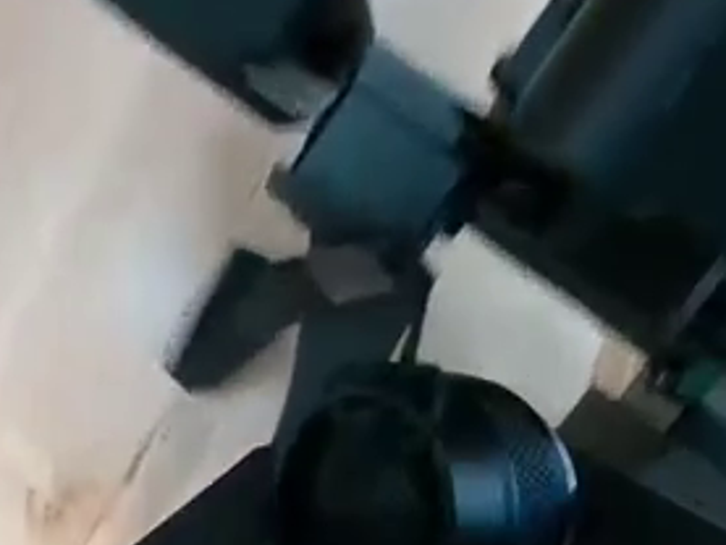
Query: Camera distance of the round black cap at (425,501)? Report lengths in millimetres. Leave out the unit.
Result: 82
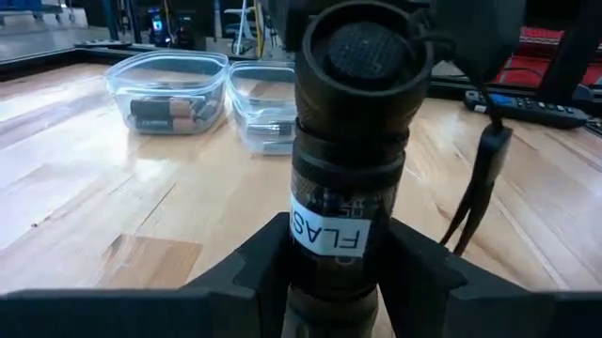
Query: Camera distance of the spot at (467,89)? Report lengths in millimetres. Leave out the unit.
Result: 445
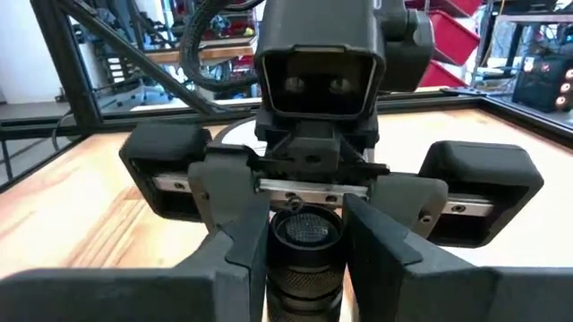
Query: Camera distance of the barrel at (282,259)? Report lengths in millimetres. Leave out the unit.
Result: 87
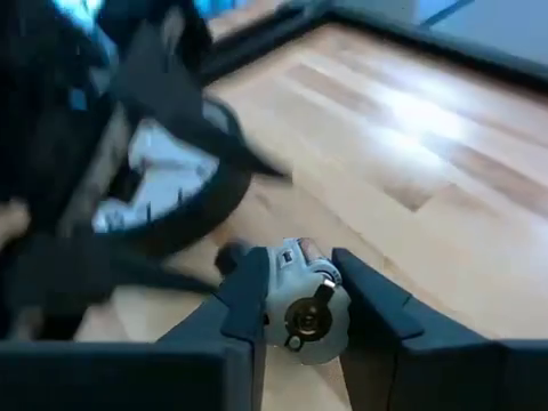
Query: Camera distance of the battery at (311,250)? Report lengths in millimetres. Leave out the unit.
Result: 99
